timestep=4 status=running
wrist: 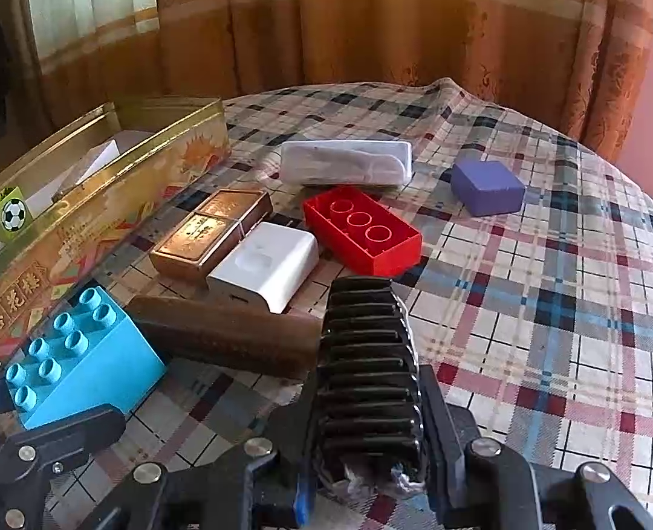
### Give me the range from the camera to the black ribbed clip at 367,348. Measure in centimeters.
9.9

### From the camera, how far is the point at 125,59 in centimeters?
82.5

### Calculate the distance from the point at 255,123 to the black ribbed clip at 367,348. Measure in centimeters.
32.6

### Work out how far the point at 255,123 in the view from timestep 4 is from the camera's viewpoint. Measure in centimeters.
36.4

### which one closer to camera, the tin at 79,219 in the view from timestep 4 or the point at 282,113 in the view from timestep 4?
tin at 79,219 in the view from timestep 4

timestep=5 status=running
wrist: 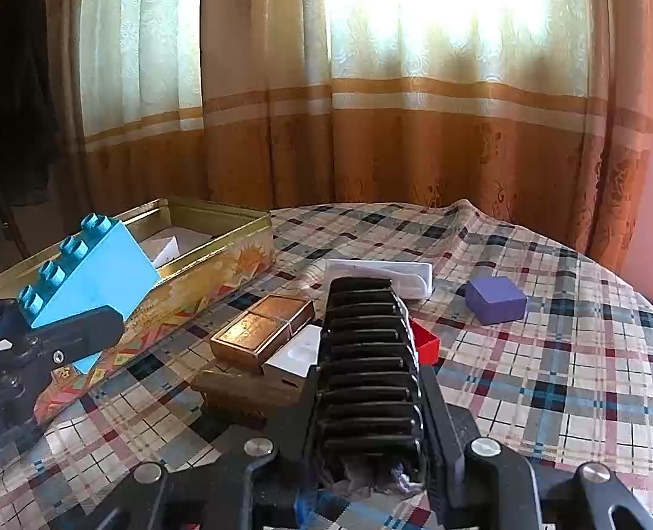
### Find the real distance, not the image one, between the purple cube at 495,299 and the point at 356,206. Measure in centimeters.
28.7

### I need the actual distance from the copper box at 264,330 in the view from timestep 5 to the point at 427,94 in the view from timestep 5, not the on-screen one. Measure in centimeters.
58.2

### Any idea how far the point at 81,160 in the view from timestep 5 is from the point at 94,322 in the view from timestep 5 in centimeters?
158.9

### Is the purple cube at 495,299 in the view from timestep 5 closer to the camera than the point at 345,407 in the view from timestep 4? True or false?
False.

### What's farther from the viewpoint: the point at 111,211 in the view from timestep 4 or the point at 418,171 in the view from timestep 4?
point at 418,171 in the view from timestep 4

